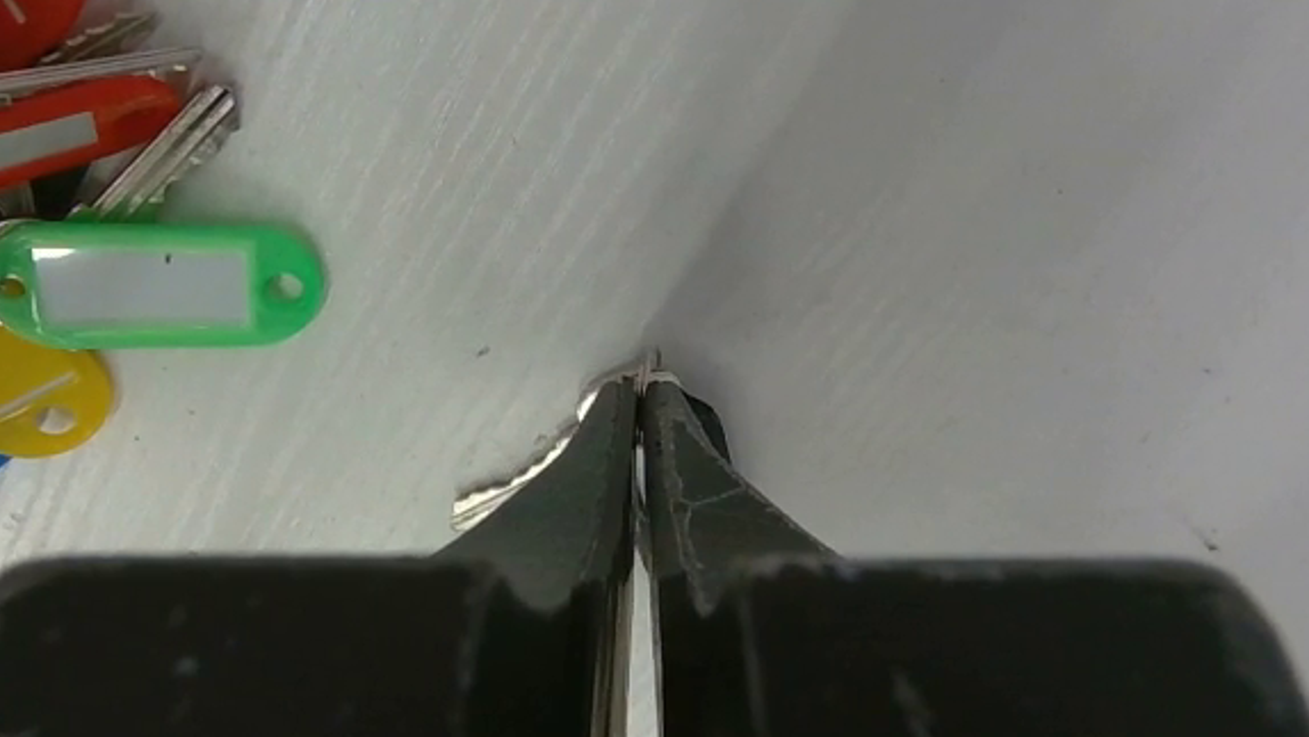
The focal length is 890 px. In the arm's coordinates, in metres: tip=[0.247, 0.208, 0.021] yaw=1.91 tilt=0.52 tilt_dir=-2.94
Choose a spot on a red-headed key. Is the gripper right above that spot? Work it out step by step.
Red-headed key: at (62, 128)
Spot straight below the gripper: (635, 365)
Offset right in the picture: about -0.083 m
Offset up in the picture: about 0.046 m
Picture right, in the arm's axes = (cos(yaw), sin(yaw)) = (cos(1.91), sin(1.91)) = (-0.333, 0.943)
Picture up, in the arm's axes = (-sin(yaw), cos(yaw)) = (-0.943, -0.333)
Move = offset right * picture right + offset up * picture up = -0.083 * (-0.333, 0.943) + 0.046 * (-0.943, -0.333) = (-0.016, -0.094) m
New position = tip + move = (0.247, 0.208) + (-0.016, -0.094) = (0.231, 0.114) m
Distance to move = sqrt((-0.016)^2 + (-0.094)^2) = 0.095 m
Lined up (within 0.02 m)? 0.095 >= 0.02, so no
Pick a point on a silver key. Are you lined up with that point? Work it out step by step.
Silver key: at (204, 124)
Spot straight below the gripper: (635, 365)
Offset right in the picture: about -0.067 m
Offset up in the picture: about 0.045 m
Picture right, in the arm's axes = (cos(yaw), sin(yaw)) = (cos(1.91), sin(1.91)) = (-0.333, 0.943)
Picture up, in the arm's axes = (-sin(yaw), cos(yaw)) = (-0.943, -0.333)
Move = offset right * picture right + offset up * picture up = -0.067 * (-0.333, 0.943) + 0.045 * (-0.943, -0.333) = (-0.020, -0.078) m
New position = tip + move = (0.247, 0.208) + (-0.020, -0.078) = (0.227, 0.130) m
Distance to move = sqrt((-0.020)^2 + (-0.078)^2) = 0.081 m
Lined up (within 0.02 m)? 0.081 >= 0.02, so no
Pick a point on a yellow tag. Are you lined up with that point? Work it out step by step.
Yellow tag: at (26, 398)
Spot straight below the gripper: (635, 365)
Offset right in the picture: about -0.103 m
Offset up in the picture: about 0.000 m
Picture right, in the arm's axes = (cos(yaw), sin(yaw)) = (cos(1.91), sin(1.91)) = (-0.333, 0.943)
Picture up, in the arm's axes = (-sin(yaw), cos(yaw)) = (-0.943, -0.333)
Move = offset right * picture right + offset up * picture up = -0.103 * (-0.333, 0.943) + 0.000 * (-0.943, -0.333) = (0.034, -0.097) m
New position = tip + move = (0.247, 0.208) + (0.034, -0.097) = (0.281, 0.111) m
Distance to move = sqrt(0.034^2 + (-0.097)^2) = 0.103 m
Lined up (within 0.02 m)? 0.103 >= 0.02, so no
